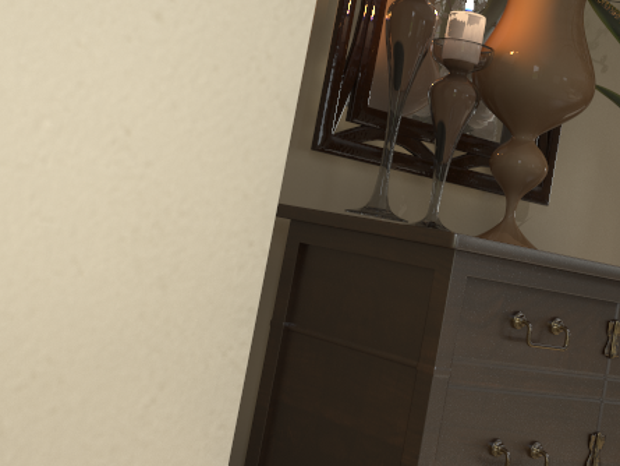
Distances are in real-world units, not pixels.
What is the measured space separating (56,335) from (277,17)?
15 cm

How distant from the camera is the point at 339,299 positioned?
1.92 meters

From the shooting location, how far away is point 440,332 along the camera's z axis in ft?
5.65

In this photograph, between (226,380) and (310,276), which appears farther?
(310,276)

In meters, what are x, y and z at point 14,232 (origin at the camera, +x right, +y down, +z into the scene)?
(-0.10, 0.00, 0.44)

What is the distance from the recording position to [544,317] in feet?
6.12

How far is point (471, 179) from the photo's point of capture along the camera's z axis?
231 centimetres

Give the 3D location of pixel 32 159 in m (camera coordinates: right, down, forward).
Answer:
(-0.10, -0.03, 0.44)

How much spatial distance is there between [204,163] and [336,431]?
4.70 ft

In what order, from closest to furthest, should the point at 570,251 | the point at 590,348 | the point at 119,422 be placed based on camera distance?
the point at 119,422
the point at 590,348
the point at 570,251

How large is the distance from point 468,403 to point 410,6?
62 cm

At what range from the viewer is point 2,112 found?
1.42 ft

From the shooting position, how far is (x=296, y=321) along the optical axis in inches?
78.4

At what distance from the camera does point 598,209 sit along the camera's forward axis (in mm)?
2596

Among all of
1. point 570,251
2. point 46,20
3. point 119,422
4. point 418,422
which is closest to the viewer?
point 46,20

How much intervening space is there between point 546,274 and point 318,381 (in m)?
0.39

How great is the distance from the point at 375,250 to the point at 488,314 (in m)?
0.19

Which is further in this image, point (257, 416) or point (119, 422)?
point (257, 416)

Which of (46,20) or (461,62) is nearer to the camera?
(46,20)

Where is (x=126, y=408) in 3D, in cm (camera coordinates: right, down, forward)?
(-7, 7, 48)

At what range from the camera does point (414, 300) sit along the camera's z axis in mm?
1786

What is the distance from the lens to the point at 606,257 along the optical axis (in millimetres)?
2628

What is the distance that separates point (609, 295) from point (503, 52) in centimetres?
45
